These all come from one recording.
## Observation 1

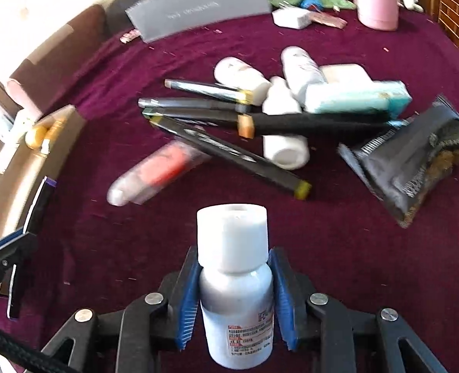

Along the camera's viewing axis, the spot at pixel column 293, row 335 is 0.06 meters out.
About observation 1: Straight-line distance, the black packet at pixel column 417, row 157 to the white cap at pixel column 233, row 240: 0.13 meters.
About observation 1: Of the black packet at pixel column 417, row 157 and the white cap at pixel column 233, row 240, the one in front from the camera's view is the white cap.
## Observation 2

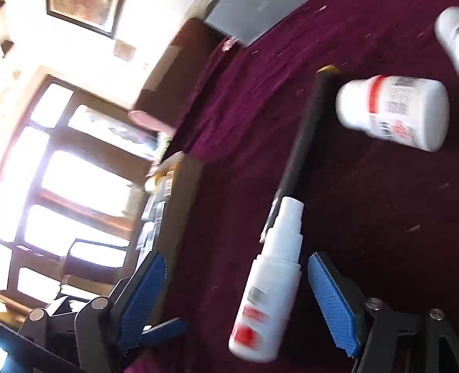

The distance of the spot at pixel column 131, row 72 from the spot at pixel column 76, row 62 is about 0.83 meters.
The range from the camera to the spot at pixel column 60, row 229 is 2.25 meters.
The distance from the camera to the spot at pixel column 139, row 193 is 3.21 meters.
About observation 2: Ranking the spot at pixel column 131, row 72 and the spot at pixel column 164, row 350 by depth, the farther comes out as the spot at pixel column 131, row 72.
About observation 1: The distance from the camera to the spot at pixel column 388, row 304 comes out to 0.11 meters.
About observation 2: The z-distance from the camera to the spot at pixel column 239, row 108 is 0.31 meters.
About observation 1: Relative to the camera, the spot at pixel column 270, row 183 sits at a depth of 0.16 meters.
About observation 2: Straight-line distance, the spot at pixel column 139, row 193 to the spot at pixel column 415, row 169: 3.41 meters.
